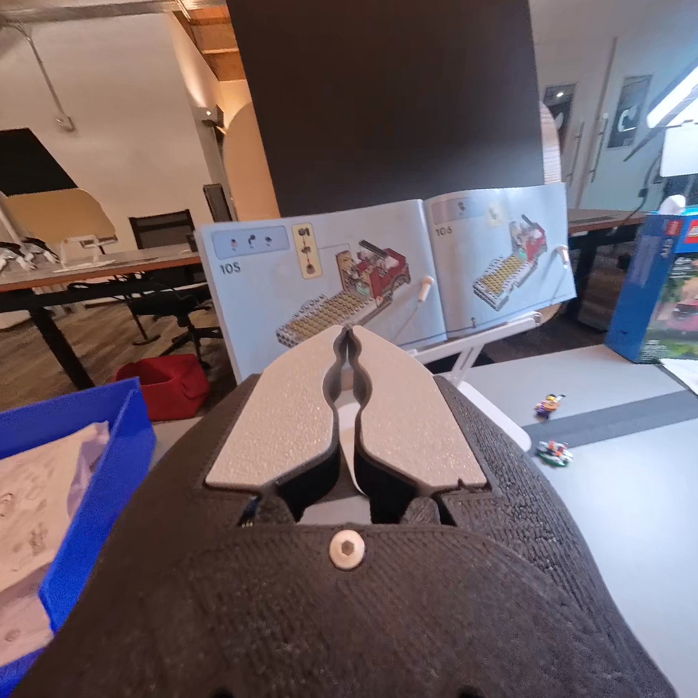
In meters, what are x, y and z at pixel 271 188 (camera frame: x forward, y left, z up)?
(0.225, 0.060, 0.123)

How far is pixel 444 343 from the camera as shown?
28.1cm

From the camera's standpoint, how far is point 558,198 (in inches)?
12.52

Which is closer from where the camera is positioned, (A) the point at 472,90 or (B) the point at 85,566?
(B) the point at 85,566

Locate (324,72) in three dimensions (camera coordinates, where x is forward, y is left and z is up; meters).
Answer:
(0.225, 0.019, 0.213)

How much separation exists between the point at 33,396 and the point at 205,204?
2.783 m

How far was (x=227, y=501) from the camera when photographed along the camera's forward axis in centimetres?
6.1

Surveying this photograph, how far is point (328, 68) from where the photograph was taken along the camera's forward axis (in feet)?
0.740

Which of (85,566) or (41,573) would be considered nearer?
(85,566)

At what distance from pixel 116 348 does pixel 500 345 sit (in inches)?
129.97

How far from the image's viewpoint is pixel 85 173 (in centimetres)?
348.5

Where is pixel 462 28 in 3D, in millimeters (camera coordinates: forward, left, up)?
(258, -100, 282)

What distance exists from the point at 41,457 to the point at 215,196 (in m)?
2.603

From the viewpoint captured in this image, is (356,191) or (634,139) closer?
(356,191)

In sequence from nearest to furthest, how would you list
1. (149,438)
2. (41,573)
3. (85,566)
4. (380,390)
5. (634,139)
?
1. (380,390)
2. (85,566)
3. (41,573)
4. (149,438)
5. (634,139)

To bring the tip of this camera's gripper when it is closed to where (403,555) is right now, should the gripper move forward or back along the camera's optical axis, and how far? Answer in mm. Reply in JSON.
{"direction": "back", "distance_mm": 95}

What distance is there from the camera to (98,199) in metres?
3.592

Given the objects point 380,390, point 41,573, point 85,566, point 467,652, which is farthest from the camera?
point 41,573

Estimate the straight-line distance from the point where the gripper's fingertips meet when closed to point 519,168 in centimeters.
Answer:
28.6

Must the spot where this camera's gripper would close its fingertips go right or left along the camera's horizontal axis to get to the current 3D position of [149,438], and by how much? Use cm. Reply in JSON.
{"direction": "left", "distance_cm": 28.3}

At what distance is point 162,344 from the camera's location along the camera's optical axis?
2695mm

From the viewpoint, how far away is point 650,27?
3574mm

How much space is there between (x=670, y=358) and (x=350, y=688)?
662 mm

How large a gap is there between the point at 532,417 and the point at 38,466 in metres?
0.599

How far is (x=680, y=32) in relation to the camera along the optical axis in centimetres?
363.2

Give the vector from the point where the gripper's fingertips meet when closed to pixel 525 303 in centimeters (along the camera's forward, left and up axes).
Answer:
(16.2, -18.5, 3.9)

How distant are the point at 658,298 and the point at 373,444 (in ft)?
1.909
